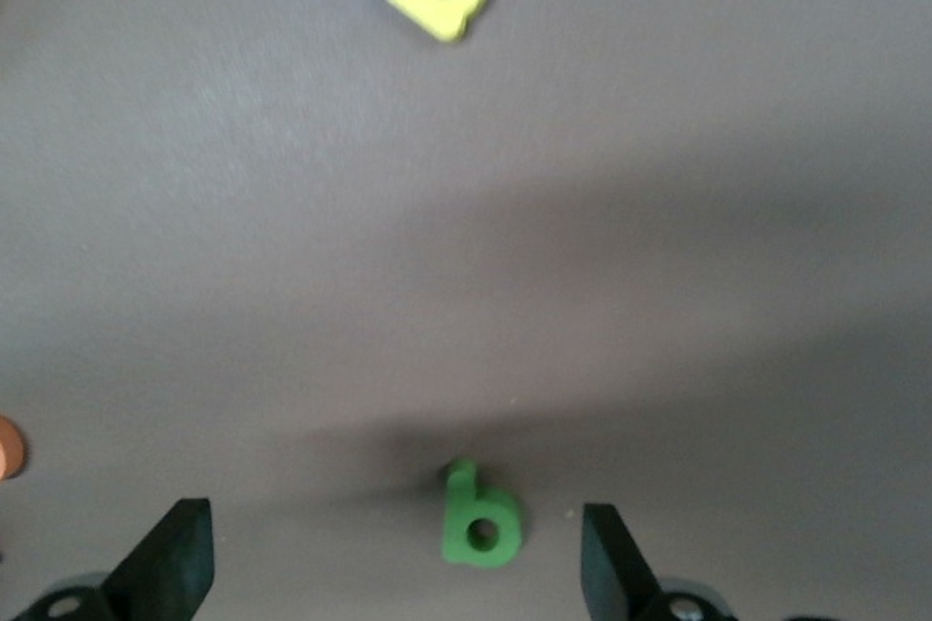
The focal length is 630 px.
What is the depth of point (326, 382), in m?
0.198
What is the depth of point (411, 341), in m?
0.192
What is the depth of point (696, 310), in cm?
17.9
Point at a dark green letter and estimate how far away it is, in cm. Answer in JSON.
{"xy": [484, 514], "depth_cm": 19.2}
